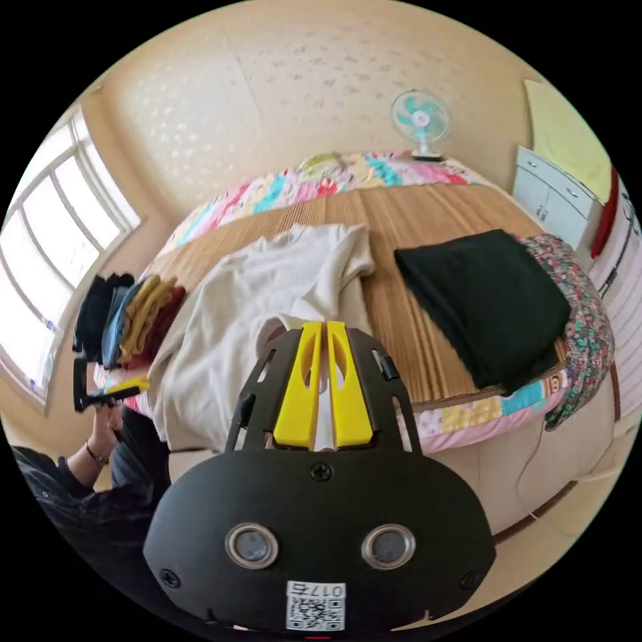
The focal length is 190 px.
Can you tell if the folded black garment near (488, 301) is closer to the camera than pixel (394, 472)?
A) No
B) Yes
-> A)
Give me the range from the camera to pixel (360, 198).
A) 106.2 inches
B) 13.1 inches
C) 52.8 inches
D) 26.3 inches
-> D)
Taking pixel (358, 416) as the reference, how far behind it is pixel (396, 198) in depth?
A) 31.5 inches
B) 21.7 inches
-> B)
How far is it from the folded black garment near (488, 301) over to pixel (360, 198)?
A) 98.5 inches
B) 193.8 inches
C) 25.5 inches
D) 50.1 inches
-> C)
